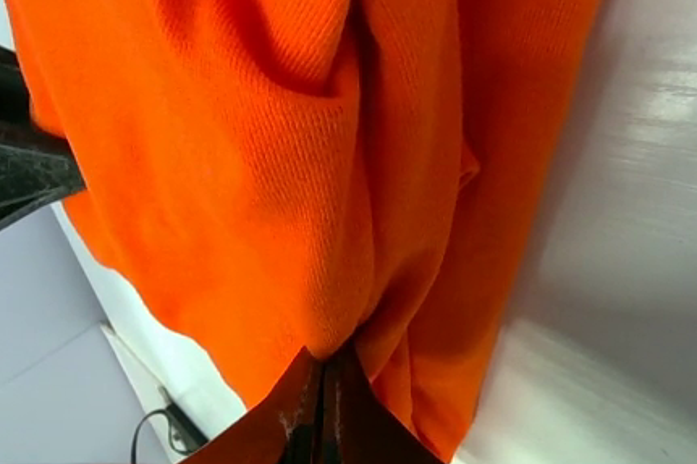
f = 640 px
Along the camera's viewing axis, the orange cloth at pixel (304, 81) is 9 centimetres out.
